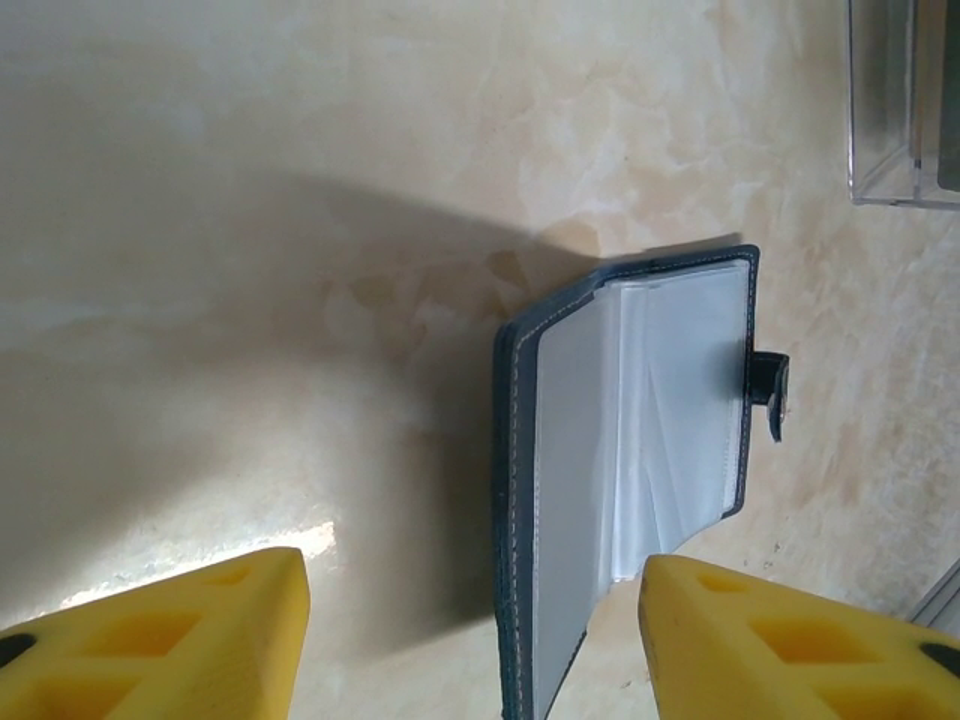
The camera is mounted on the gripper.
The lateral move that lines the hand up with the case at (x=632, y=375) is 1.8 in to the right.
The forward offset of the case at (x=632, y=375) from the gripper's fingertips along the tool axis is 3.2 in.
